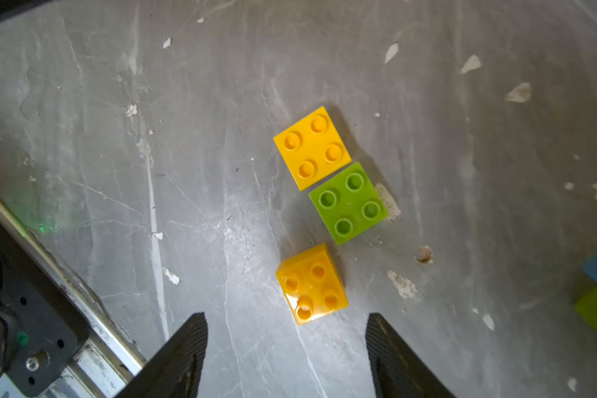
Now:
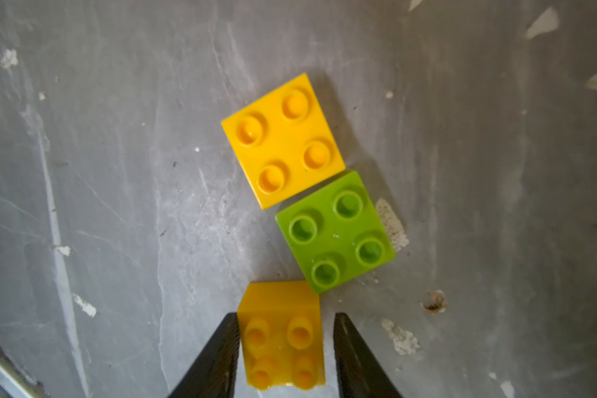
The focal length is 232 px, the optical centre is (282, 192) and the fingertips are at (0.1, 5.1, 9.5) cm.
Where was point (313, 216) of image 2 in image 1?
[333, 191]
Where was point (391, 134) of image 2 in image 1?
[381, 140]
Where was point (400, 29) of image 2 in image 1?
[380, 74]
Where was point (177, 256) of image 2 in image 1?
[239, 234]
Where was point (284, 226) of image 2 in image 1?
[314, 199]
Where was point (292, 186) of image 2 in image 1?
[319, 173]
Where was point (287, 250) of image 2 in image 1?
[317, 219]
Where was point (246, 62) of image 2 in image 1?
[284, 101]
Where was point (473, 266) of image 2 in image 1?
[448, 226]
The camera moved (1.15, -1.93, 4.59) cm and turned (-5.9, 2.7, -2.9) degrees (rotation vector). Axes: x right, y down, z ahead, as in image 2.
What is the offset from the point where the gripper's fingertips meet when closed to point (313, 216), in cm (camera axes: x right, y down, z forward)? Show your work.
Match in image 1: (333, 191)
Lens distortion: small
Without the rotation = (333, 191) rotated by (5.9, -2.7, 2.9) degrees = (322, 169)
Parallax in y = 169 − 216 = -47 px
Pixels from centre = 169 − 192 = -23 px
Depth = (focal length × move down − pixels from centre × move ahead) / parallax = (232 × (-1.93) − (-23) × 4.59) / (-47) = (-447.76 − (-105.57)) / (-47) = -342.19 / (-47) = 7.3 cm
Right of the camera = (x − centre x) × depth / focal length = (313 − 282) × 7.3 / 232 = 1.0 cm
Down from the camera = (y − centre y) × depth / focal length = (216 − 192) × 7.3 / 232 = 0.8 cm
From the fingertips = (right, down, depth) − fingertips = (1.0, 0.8, 7.3) − (0.1, 5.1, 9.5) = (0.9, -4.3, -2.2) cm
Between the fingers? no
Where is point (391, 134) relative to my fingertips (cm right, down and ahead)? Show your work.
Match in image 1: (381, 140)
Lens distortion: small
Without the rotation = (381, 140) rotated by (5.9, -2.7, 2.9) degrees = (374, 120)
Parallax in x = 374 − 391 = -17 px
Pixels from centre = 374 − 282 = 92 px
Depth = (focal length × move right − pixels from centre × move ahead) / parallax = (232 × 1.15 − 92 × 4.59) / (-17) = (266.8 − 422.28) / (-17) = -155.48 / (-17) = 9.1 cm
Right of the camera ≈ 4.3 cm
Down from the camera ≈ -2.1 cm
From the fingertips = (right, down, depth) − fingertips = (4.3, -2.1, 9.1) − (0.1, 5.1, 9.5) = (4.2, -7.2, -0.4) cm
Between the fingers? no
